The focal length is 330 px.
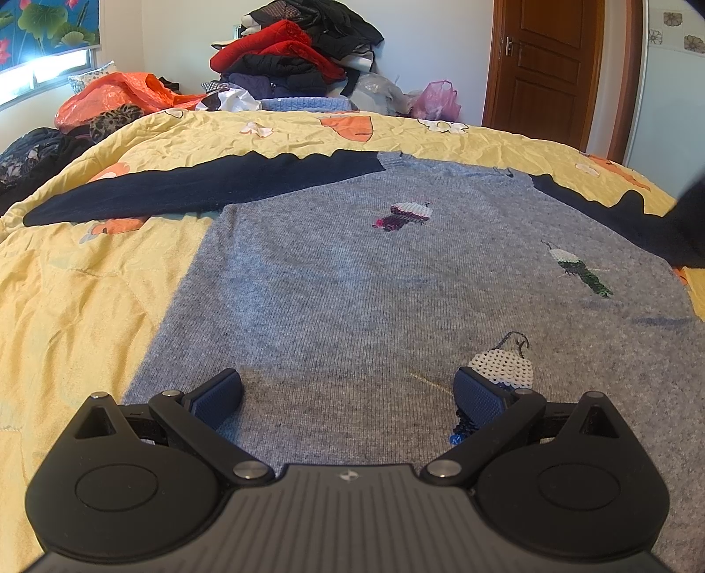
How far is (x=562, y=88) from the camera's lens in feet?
5.40

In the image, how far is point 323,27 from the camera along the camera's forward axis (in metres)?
1.38

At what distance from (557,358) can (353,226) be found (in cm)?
16.8

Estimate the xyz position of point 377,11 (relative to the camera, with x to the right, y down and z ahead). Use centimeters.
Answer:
(19.6, -186.4, 158.3)

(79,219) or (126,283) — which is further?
(79,219)

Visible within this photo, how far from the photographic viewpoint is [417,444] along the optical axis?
0.12m

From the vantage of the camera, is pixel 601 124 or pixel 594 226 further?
pixel 601 124

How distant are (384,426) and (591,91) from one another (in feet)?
9.13

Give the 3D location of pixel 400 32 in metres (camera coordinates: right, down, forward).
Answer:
(0.349, -1.735, 1.667)

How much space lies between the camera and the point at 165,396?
0.283ft

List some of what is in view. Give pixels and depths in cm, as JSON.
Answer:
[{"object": "brown door", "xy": [547, 66], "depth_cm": 157.1}, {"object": "pink bag", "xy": [436, 99], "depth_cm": 168.1}, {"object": "yellow bedspread", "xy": [79, 282], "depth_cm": 18.9}, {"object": "orange bag", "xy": [115, 95], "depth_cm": 59.6}, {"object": "small grey knit sweater", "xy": [353, 282], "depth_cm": 19.7}]

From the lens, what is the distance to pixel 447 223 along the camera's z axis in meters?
0.26

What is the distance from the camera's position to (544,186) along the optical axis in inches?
13.66

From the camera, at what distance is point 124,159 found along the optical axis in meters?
0.41

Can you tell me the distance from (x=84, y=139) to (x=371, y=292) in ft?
2.31

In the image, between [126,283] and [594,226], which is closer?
[126,283]

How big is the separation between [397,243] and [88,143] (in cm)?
68.2

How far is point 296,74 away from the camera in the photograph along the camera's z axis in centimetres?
132.1
